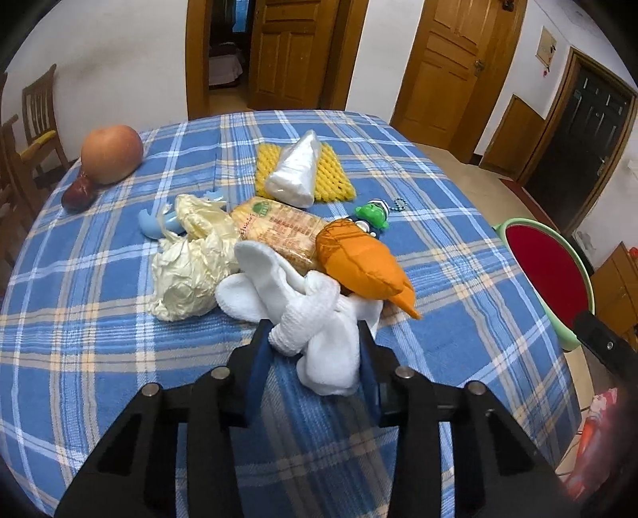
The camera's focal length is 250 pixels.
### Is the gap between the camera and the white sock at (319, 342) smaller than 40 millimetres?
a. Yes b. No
b

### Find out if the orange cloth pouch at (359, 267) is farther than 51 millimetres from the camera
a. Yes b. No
a

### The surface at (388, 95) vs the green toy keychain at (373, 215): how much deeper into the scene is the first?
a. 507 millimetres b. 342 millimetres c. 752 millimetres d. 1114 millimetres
d

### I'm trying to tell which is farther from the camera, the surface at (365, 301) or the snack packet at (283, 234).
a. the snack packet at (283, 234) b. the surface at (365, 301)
a

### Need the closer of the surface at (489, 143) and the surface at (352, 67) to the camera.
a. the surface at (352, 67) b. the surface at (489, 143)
a

